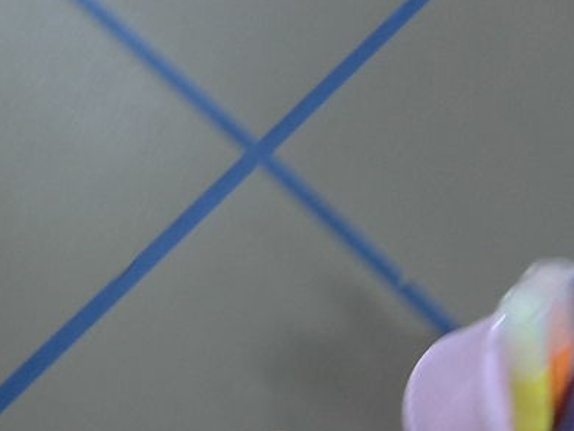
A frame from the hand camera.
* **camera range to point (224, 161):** 15.8 inches.
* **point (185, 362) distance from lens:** 13.8 inches.
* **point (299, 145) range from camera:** 16.2 inches.
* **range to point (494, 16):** 18.5 inches.
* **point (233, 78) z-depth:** 16.7 inches.
